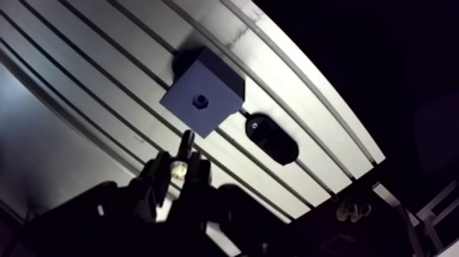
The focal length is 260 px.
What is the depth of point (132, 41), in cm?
34.1
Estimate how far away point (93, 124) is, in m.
0.426
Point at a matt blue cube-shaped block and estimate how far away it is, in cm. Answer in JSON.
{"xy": [203, 98], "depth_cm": 31.6}
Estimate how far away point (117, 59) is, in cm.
35.6
